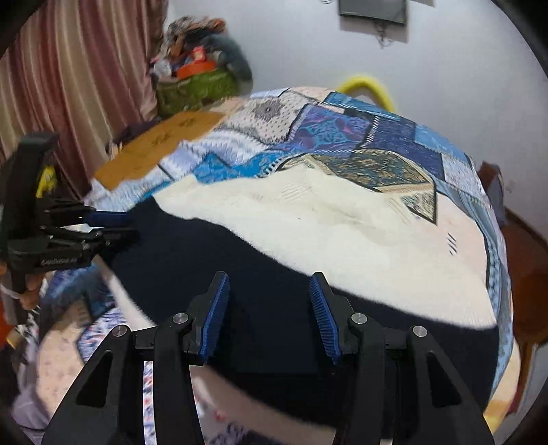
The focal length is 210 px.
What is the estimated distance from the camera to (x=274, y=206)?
22.6 centimetres

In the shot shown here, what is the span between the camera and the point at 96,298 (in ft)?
0.534

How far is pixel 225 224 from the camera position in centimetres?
19.4

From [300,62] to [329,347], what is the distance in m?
1.561

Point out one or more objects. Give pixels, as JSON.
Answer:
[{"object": "navy band", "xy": [223, 267]}]

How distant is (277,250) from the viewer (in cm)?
16.5

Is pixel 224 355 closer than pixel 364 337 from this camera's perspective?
No

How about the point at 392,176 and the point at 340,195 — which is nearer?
the point at 340,195

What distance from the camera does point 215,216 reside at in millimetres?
208

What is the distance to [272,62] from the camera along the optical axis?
1.187 m

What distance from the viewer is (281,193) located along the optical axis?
23.9 centimetres

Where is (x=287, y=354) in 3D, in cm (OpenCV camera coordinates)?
(1.1, 6.6, 9.6)

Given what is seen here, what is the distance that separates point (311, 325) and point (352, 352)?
5.0 centimetres

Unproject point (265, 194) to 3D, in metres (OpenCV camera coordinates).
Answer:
(-0.002, -0.038, 0.244)

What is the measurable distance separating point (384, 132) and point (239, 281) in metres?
0.545

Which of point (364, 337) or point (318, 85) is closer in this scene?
point (364, 337)

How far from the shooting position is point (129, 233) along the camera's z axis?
0.187 metres

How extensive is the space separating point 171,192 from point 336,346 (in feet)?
0.869
